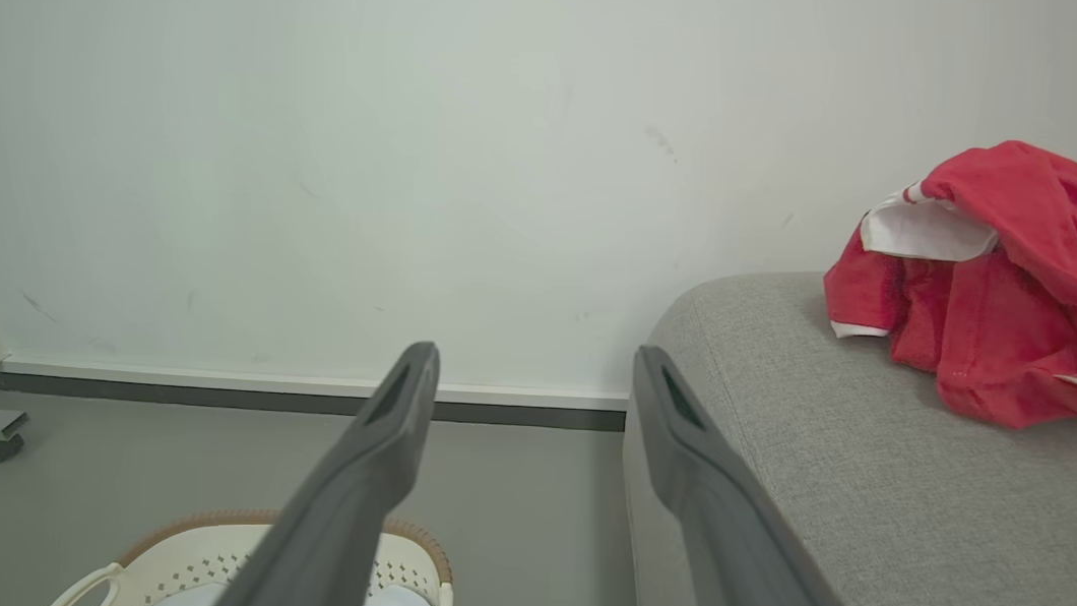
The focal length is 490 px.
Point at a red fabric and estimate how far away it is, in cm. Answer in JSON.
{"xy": [1069, 304], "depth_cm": 24.1}
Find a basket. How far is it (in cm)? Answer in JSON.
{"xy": [193, 553], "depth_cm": 46.1}
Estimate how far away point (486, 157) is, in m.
0.572
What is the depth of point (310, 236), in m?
0.642
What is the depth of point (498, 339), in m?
0.708
